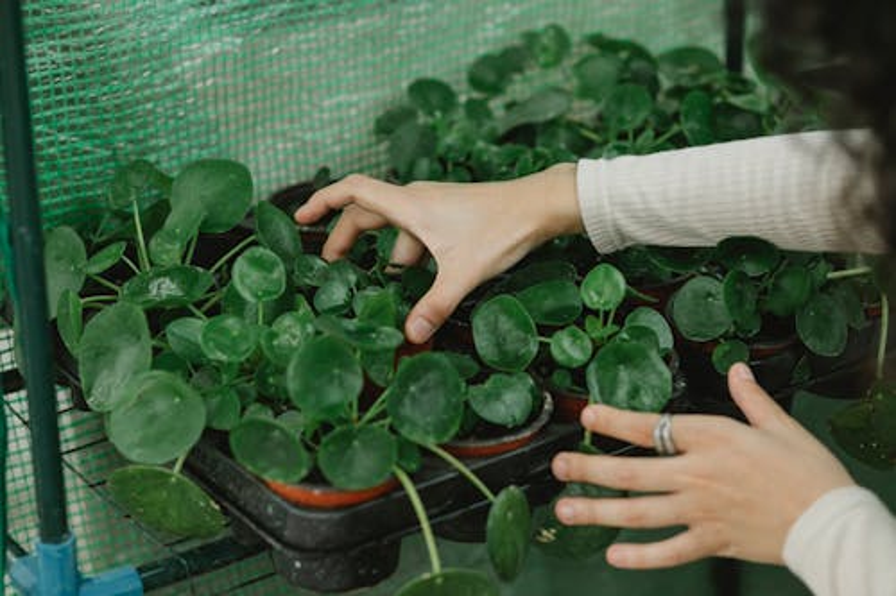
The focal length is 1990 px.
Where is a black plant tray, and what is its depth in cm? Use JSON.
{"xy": [373, 521], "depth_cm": 125.4}
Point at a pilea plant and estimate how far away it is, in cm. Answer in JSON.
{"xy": [766, 299], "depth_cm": 146.5}
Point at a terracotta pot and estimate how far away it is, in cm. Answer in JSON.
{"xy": [328, 494], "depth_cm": 123.9}
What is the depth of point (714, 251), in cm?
150.1
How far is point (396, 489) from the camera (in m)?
1.264
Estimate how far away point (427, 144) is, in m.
1.782
